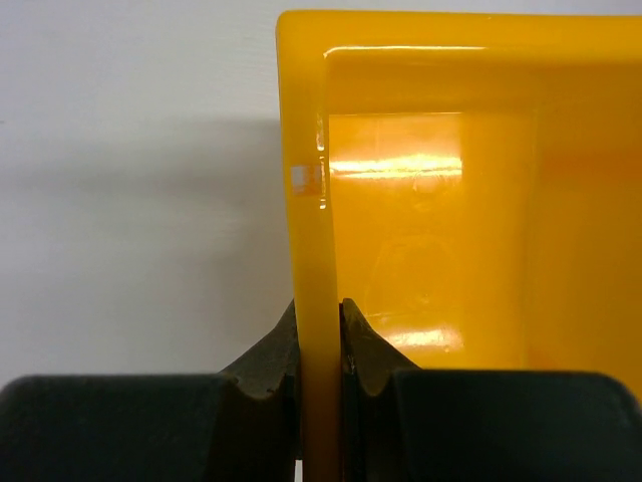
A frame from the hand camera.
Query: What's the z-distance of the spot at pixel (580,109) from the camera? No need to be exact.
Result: It's 0.16 m away.
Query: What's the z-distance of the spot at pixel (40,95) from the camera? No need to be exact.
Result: It's 0.22 m away.
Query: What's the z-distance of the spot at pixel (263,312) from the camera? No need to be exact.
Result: It's 0.24 m away.
